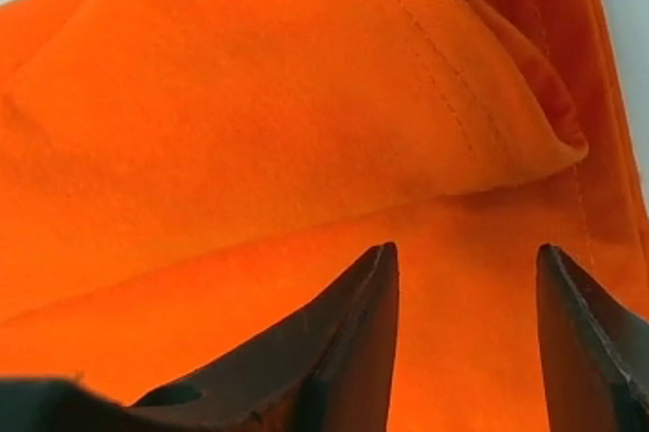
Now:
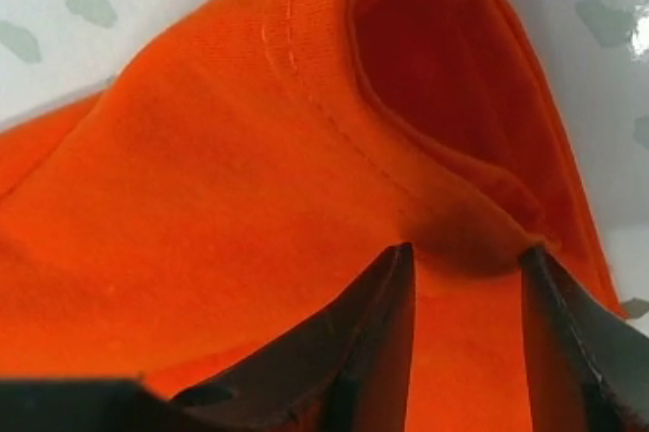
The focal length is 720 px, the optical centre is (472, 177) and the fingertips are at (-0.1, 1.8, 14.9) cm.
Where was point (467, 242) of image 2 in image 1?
[496, 133]
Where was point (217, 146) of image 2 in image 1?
[244, 12]
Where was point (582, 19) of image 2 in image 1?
out of view
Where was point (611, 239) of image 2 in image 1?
[644, 146]
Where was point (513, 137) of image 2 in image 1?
[549, 17]
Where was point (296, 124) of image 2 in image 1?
out of view
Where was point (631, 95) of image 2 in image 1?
out of view
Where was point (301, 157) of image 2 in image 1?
[328, 30]
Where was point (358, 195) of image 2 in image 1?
[386, 73]
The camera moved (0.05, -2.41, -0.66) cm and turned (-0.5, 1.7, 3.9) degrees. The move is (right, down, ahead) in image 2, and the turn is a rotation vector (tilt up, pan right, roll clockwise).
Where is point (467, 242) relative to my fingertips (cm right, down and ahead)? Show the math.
In image 1: (496, 133)
Lens distortion: small
Without the rotation = (496, 133) rotated by (0.5, -1.7, -3.9) degrees = (471, 126)
Shift in y = 126 - 242 = -116 px
Pixels from centre = 126 - 177 = -51 px
Depth = (focal length * move down - pixels from centre * move ahead) / shift = (720 * (-2.41) - (-51) * (-0.66)) / (-116) = (-1735.2 - 33.66) / (-116) = -1768.86 / (-116) = 15.2 cm
Right of the camera = (x - centre x) * depth / focal length = (467 - 472) * 15.2 / 720 = -0.1 cm
Down from the camera = (y - centre y) * depth / focal length = (242 - 177) * 15.2 / 720 = 1.4 cm
Offset = (right, down, depth) - fingertips = (-0.1, 1.4, 15.2) - (-0.1, 1.8, 14.9) = (0.0, -0.4, 0.3) cm
Between the fingers? maybe
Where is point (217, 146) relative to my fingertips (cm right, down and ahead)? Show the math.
In image 1: (244, 12)
Lens distortion: small
Without the rotation = (244, 12) rotated by (0.5, -1.7, -3.9) degrees = (209, 20)
Shift in y = 20 - 146 = -126 px
Pixels from centre = 20 - 177 = -157 px
Depth = (focal length * move down - pixels from centre * move ahead) / shift = (720 * (-2.41) - (-157) * (-0.66)) / (-126) = (-1735.2 - 103.62) / (-126) = -1838.82 / (-126) = 14.6 cm
Right of the camera = (x - centre x) * depth / focal length = (217 - 472) * 14.6 / 720 = -5.2 cm
Down from the camera = (y - centre y) * depth / focal length = (146 - 177) * 14.6 / 720 = -0.6 cm
Offset = (right, down, depth) - fingertips = (-5.2, -0.6, 14.6) - (-0.1, 1.8, 14.9) = (-5.1, -2.4, -0.3) cm
Between the fingers? no
